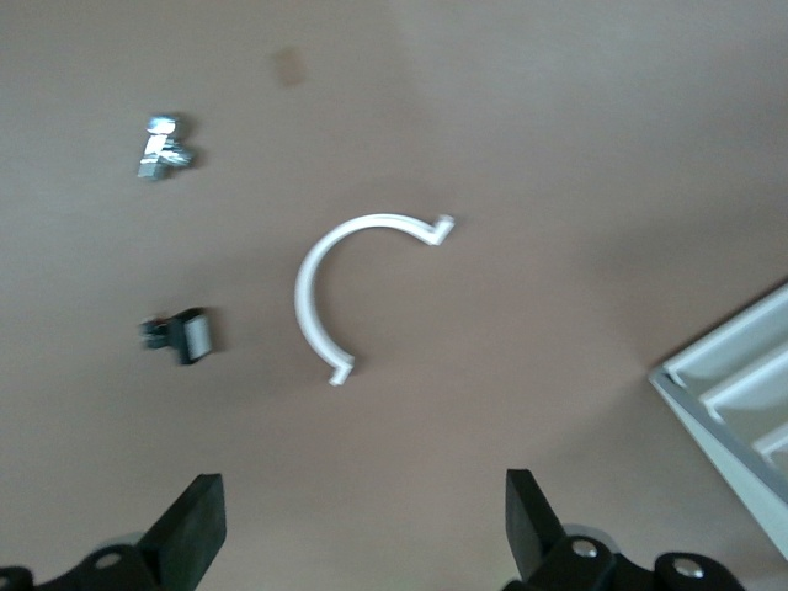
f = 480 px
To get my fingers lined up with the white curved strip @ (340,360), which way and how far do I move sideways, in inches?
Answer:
Roughly 1.8 inches left for the white curved strip @ (340,360).
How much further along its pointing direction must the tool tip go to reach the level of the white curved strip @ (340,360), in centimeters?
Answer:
About 30.5 centimeters.
